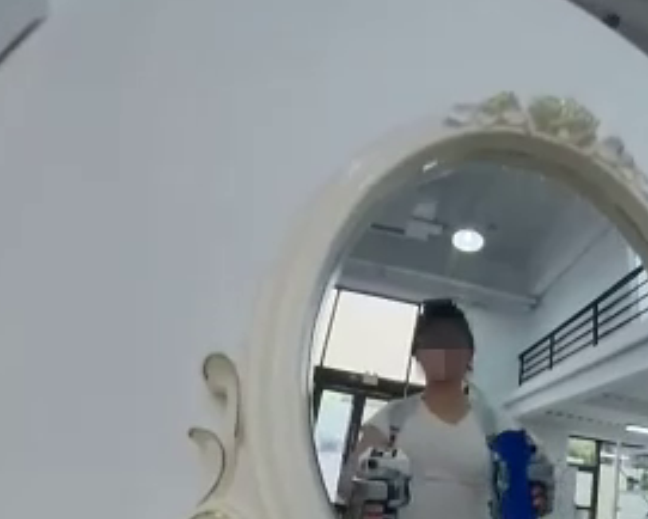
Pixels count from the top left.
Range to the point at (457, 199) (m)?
Maybe 0.437 meters.
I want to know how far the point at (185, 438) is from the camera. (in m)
Roughly 0.286 meters from the viewpoint.
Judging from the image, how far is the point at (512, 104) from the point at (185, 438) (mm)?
roughly 507 millimeters
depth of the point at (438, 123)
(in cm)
I'd say 43.0 centimeters.
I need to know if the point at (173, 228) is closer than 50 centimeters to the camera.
Yes.
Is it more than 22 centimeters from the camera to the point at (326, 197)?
Yes.
